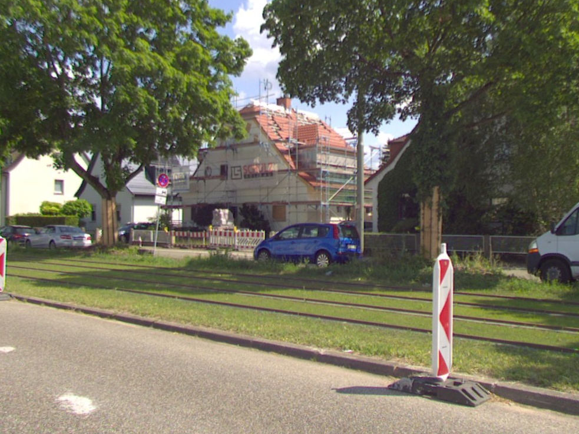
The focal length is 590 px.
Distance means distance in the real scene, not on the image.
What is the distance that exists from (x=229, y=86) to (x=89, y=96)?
914cm

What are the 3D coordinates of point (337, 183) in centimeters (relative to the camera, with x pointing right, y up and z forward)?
(298, 204, 3675)

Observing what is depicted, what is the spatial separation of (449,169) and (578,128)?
22.5ft

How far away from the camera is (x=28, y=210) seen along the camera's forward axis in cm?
6185

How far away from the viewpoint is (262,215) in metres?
39.8

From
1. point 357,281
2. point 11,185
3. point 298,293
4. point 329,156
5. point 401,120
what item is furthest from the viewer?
point 11,185

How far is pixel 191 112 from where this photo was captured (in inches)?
1012

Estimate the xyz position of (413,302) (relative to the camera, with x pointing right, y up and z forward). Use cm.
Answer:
(239, -159, 1136)

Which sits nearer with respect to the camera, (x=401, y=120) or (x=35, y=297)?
(x=35, y=297)

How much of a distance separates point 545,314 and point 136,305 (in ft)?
23.0

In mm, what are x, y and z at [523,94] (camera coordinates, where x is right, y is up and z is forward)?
(6431, 3259, 15997)

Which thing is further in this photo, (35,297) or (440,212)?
(440,212)

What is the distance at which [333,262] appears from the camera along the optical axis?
1866cm

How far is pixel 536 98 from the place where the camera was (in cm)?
1391

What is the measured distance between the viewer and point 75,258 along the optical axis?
2551 centimetres

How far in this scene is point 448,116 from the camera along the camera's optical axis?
54.8 feet

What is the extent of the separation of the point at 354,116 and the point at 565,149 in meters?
8.27

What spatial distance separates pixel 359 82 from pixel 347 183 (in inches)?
698

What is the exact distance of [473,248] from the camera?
2413 cm

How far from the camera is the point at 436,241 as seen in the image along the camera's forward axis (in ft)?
54.0

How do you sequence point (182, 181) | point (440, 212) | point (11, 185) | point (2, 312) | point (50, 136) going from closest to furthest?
point (2, 312) → point (440, 212) → point (50, 136) → point (182, 181) → point (11, 185)

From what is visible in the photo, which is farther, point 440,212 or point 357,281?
point 440,212

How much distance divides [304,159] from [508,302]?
28386mm
